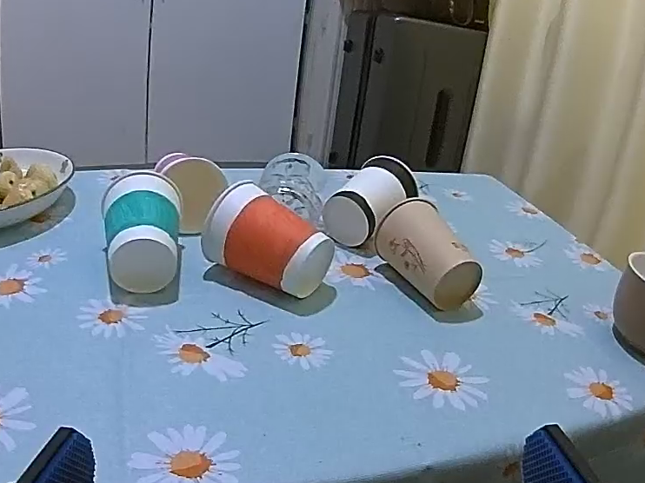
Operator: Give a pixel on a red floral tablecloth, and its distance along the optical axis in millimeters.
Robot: This image doesn't seem to have a red floral tablecloth in it.
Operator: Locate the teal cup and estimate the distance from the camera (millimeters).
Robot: (137, 235), 392 millimeters
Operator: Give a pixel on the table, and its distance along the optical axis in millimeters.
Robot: (222, 416), 316 millimeters
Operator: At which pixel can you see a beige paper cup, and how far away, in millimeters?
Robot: (428, 253), 439 millimeters
